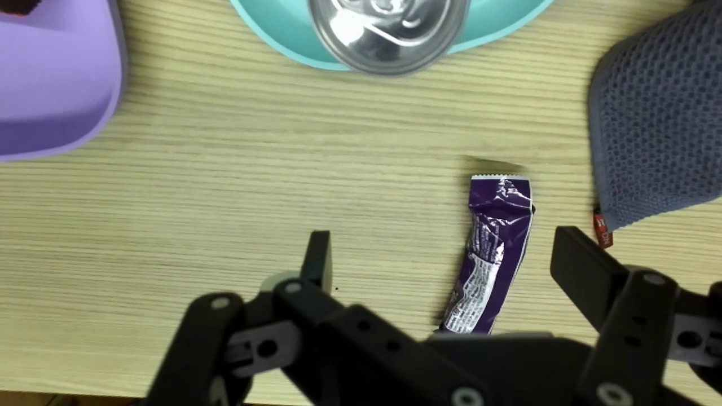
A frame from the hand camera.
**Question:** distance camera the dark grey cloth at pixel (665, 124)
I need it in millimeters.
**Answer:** 238 mm.

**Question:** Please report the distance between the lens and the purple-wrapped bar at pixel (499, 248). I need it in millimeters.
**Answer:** 269 mm.

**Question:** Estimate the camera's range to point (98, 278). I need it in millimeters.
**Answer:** 317 mm.

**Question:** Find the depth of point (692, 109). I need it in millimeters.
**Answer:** 221 mm.

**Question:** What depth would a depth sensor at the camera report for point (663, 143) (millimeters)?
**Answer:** 247 mm.

